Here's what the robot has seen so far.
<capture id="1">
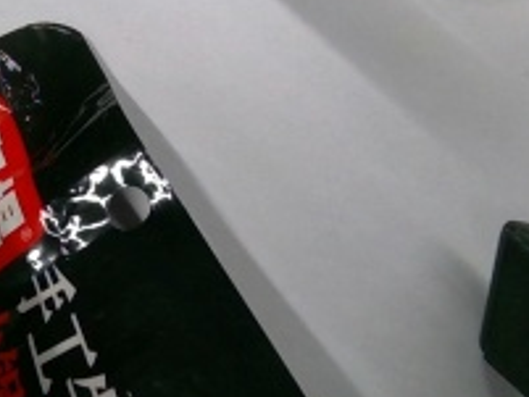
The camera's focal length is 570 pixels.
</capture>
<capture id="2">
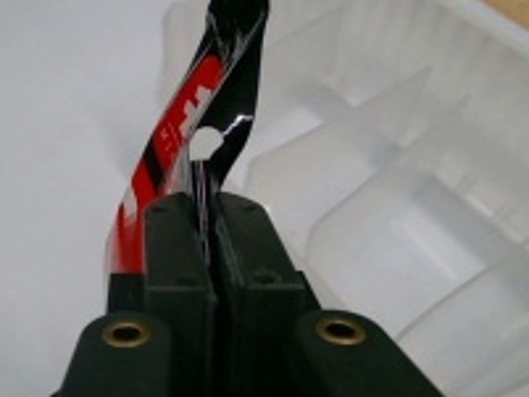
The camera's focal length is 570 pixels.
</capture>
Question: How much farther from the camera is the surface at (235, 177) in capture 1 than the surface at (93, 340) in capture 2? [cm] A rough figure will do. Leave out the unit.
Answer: 5

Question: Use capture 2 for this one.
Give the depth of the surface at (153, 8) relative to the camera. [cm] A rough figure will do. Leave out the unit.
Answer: 44

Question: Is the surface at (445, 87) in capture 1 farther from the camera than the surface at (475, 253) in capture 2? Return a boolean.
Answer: false

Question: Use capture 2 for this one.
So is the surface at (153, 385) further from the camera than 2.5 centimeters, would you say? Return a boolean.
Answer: true

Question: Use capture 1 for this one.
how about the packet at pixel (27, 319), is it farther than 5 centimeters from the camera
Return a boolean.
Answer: true

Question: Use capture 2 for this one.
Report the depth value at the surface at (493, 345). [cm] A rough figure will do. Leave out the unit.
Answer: 31

